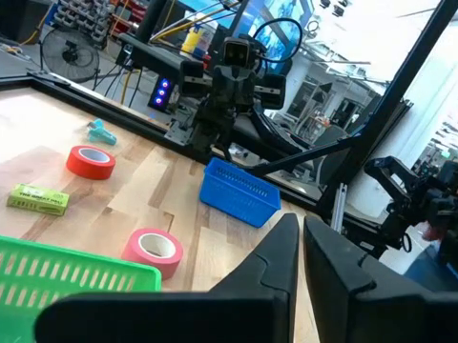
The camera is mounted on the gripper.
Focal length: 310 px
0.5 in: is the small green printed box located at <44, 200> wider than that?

Yes.

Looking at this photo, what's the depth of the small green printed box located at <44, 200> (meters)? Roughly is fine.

0.37 m.

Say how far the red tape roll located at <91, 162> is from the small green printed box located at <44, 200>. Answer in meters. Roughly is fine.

0.12 m.

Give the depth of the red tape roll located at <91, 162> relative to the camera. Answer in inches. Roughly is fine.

19 in.

